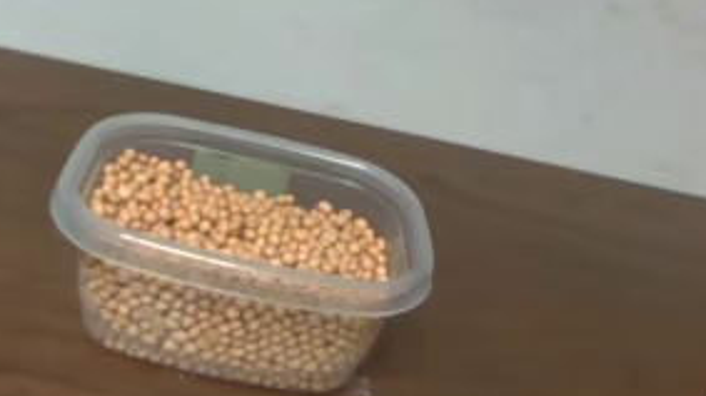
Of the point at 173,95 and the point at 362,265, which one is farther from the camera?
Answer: the point at 173,95
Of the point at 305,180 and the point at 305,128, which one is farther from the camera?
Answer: the point at 305,128
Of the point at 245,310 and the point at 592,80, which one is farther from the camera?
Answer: the point at 592,80
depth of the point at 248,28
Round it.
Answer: about 59 cm
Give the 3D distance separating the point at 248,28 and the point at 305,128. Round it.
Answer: about 8 cm
